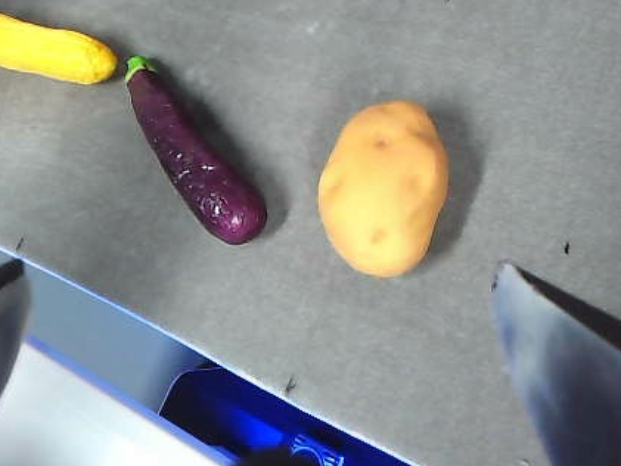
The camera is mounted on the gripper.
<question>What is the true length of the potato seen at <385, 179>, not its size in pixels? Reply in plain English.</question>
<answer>The actual length of the potato seen at <385, 179> is close to 0.090 metres.</answer>
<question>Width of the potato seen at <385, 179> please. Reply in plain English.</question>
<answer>The width across the potato seen at <385, 179> works out to 0.061 metres.</answer>
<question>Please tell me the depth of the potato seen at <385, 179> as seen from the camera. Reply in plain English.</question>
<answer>The camera sees the potato seen at <385, 179> at a depth of 0.323 metres.</answer>
